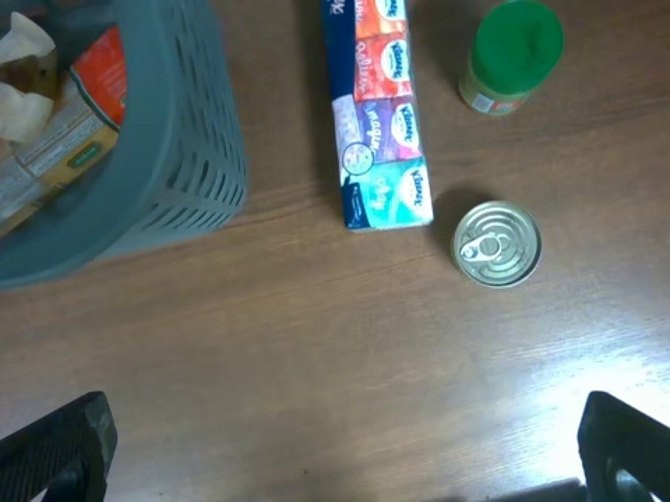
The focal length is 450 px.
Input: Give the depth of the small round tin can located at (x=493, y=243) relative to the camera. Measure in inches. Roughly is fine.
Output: 16
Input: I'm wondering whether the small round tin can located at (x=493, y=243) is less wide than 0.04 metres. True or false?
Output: false
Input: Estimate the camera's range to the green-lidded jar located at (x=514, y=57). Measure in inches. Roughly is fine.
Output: 14
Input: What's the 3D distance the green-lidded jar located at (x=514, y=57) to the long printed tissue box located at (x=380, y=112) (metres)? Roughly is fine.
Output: 0.11
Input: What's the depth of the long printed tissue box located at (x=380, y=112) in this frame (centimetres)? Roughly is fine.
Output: 38
